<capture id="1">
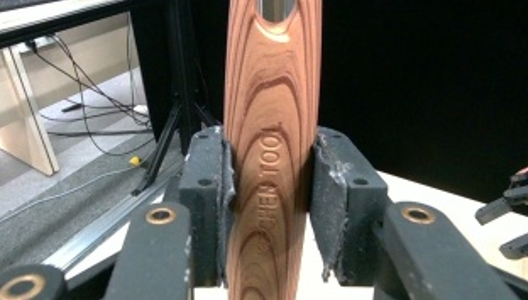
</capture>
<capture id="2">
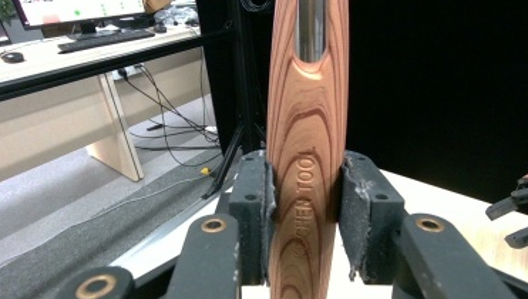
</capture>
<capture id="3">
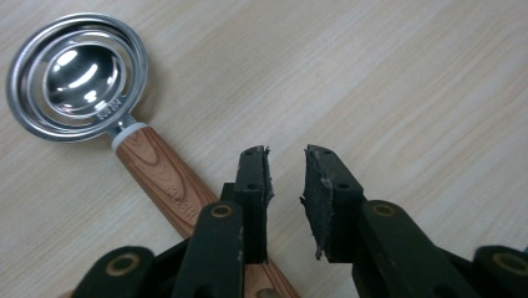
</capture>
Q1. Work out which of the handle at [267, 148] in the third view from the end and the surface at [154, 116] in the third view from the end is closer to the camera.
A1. The handle at [267, 148] in the third view from the end

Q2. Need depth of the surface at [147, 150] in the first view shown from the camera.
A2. Approximately 1.582m

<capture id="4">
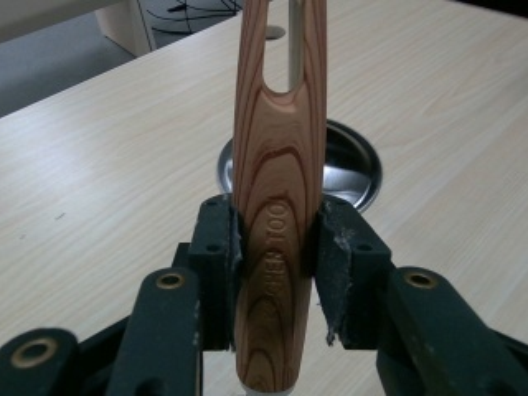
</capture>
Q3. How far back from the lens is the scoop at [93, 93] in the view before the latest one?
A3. Approximately 0.145m

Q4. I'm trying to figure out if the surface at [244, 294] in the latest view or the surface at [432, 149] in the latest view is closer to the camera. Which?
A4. The surface at [244, 294] in the latest view

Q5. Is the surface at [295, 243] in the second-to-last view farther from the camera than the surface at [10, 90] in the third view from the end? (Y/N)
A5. N

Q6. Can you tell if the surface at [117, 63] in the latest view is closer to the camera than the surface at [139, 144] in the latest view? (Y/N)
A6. N

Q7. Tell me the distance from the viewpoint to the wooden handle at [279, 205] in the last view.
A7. Approximately 0.093m

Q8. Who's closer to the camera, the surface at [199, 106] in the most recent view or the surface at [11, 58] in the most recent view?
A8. The surface at [199, 106] in the most recent view

